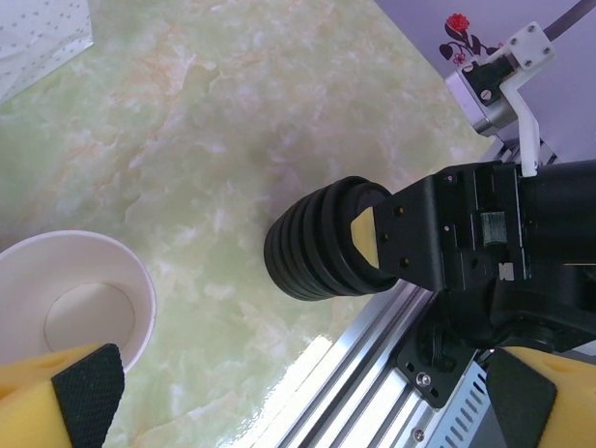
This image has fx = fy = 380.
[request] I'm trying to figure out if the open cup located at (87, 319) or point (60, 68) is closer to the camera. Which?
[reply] open cup located at (87, 319)
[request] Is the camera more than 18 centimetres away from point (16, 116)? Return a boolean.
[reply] true
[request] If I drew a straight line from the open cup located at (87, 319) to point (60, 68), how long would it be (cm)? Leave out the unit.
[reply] 22.3
